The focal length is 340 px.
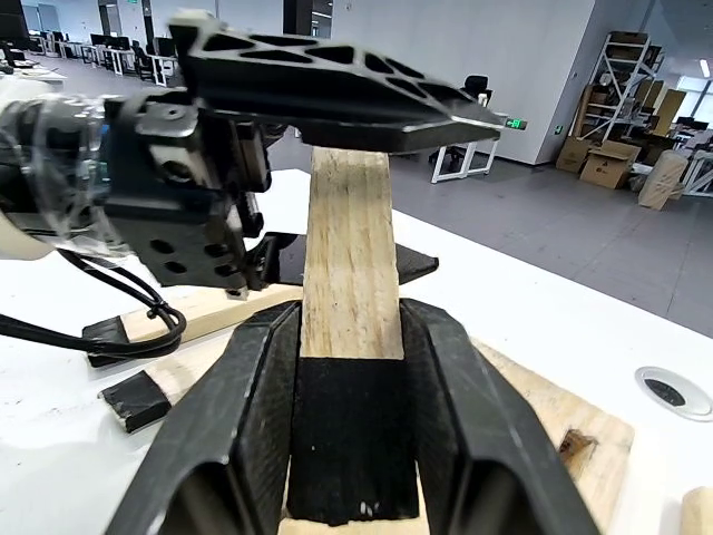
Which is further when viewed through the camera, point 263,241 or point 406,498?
point 263,241

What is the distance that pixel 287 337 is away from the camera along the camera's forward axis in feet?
0.258

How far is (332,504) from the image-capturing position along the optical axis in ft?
0.229

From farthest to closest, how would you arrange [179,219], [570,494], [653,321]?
[653,321]
[179,219]
[570,494]

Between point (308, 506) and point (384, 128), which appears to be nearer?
point (308, 506)

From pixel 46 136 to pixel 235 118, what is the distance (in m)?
0.066

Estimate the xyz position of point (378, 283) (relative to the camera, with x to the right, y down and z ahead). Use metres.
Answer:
(0.007, -0.001, 0.097)

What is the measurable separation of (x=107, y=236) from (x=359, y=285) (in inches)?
3.70

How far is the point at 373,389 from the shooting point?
0.081 m

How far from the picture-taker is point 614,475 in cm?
18.5

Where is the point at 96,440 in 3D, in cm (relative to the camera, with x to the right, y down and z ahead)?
(-15.3, 9.1, 20.1)

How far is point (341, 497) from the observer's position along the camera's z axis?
0.070m

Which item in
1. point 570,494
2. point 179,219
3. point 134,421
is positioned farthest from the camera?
point 134,421

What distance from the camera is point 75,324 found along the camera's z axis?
27.5cm

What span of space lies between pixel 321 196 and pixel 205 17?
5.8 cm

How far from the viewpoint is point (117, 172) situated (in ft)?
0.318

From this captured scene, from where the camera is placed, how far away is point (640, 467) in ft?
0.723

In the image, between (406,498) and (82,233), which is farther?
(82,233)

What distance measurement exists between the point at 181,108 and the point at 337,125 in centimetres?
4.3

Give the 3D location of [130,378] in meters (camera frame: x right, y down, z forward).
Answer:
(-0.143, 0.059, 0.218)

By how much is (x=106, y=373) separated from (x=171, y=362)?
5.1 cm

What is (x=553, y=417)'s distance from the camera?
8.49 inches

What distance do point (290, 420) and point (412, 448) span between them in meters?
0.028
